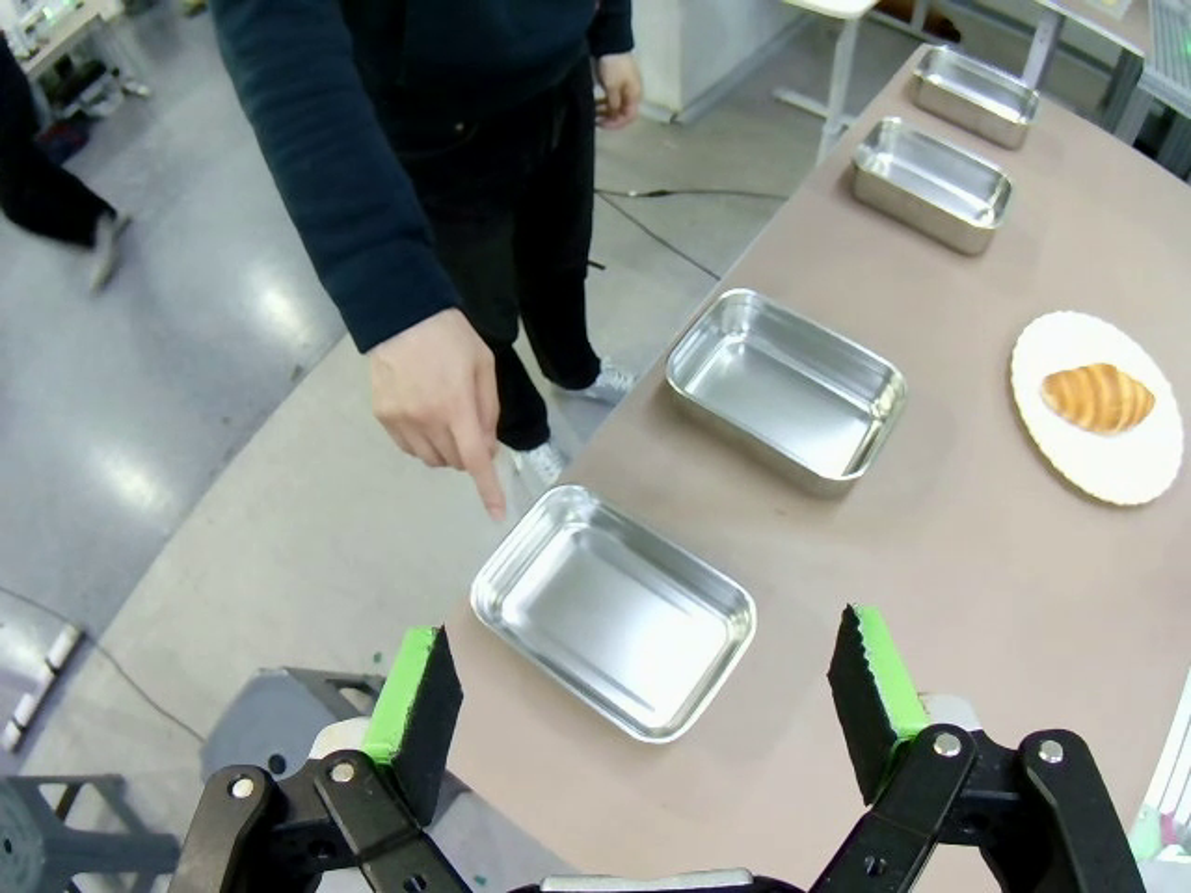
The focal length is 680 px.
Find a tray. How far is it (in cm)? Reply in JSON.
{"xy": [615, 609], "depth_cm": 51.2}
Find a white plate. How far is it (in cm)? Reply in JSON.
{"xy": [1123, 469], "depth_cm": 51.1}
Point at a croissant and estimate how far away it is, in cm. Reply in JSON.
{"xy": [1098, 399], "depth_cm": 51.8}
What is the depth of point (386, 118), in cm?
66.3
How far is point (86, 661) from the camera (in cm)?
143.6
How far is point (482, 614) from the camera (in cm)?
46.7
